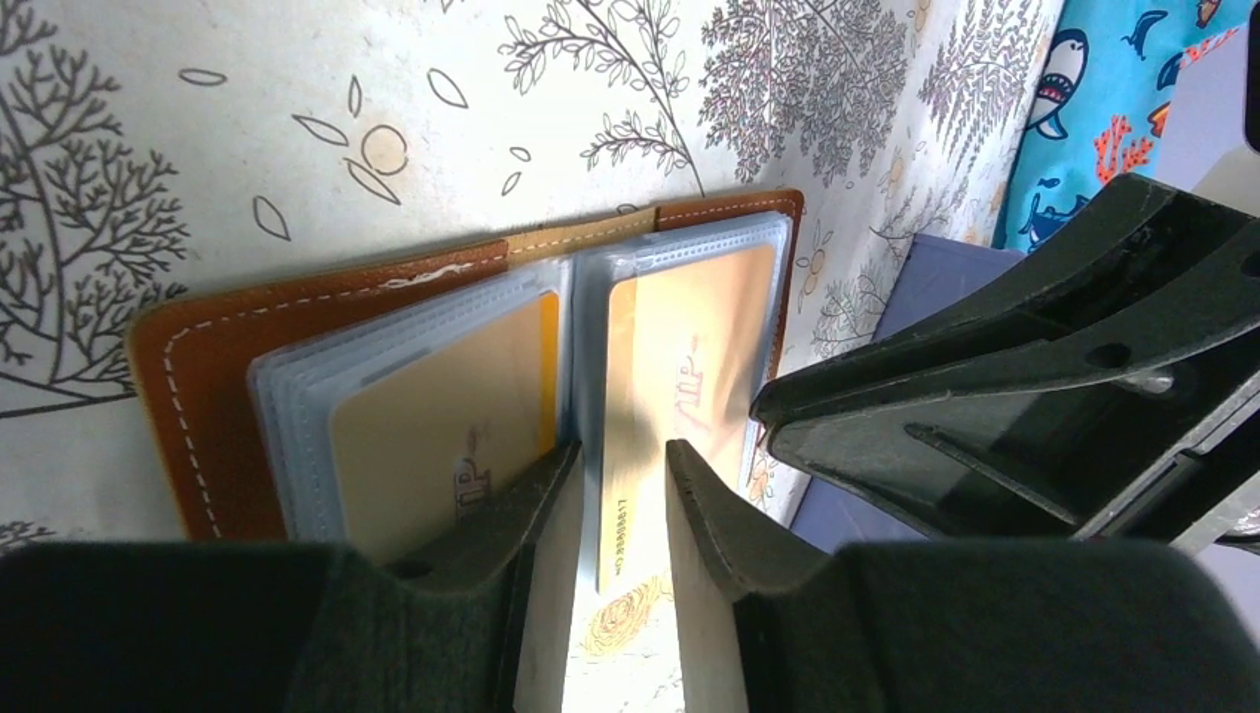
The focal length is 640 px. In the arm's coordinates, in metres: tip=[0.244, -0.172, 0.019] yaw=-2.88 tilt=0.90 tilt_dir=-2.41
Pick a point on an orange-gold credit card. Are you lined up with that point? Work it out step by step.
Orange-gold credit card: at (642, 492)
Spot straight below the gripper: (615, 439)
Gap right in the picture ≈ 0.010 m
Gap up in the picture ≈ -0.023 m
Picture right, in the arm's axes = (cos(yaw), sin(yaw)) = (cos(-2.88), sin(-2.88)) = (-0.966, -0.259)
Picture up, in the arm's axes = (-sin(yaw), cos(yaw)) = (0.259, -0.966)
Move = gap right × picture right + gap up × picture up = 0.010 × (-0.966, -0.259) + (-0.023) × (0.259, -0.966) = (-0.016, 0.020) m
New position = tip + move = (0.244, -0.172) + (-0.016, 0.020) = (0.228, -0.152) m
Distance to move = √((-0.016)² + 0.020²) = 0.026 m
Lined up (within 0.02 m)? 0.026 ≥ 0.02, so no
